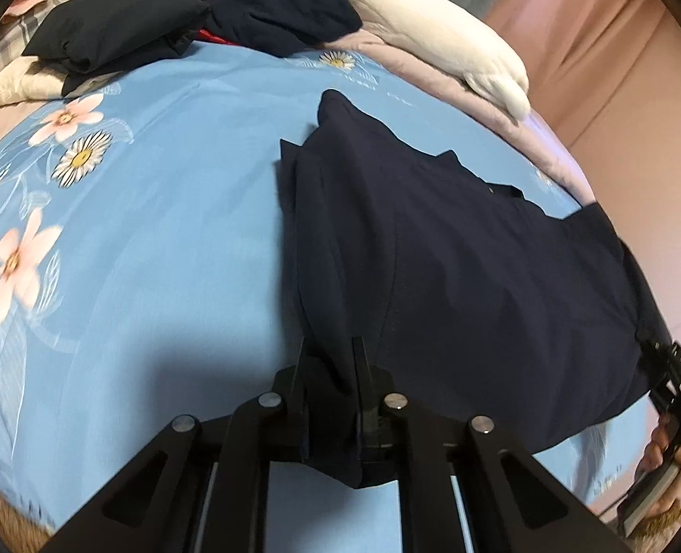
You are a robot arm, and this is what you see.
* **the spot at pixel 200,351 distance from lens (centimetres):** 13
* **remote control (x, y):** Not in the image.
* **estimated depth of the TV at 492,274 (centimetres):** TV not visible.
* **camera proximity the blue floral bedsheet at 161,195 vs the spot at pixel 132,270:** spot at pixel 132,270
* **Euclidean the spot at pixel 138,256–the spot at pixel 391,345 (centimetres):** 16
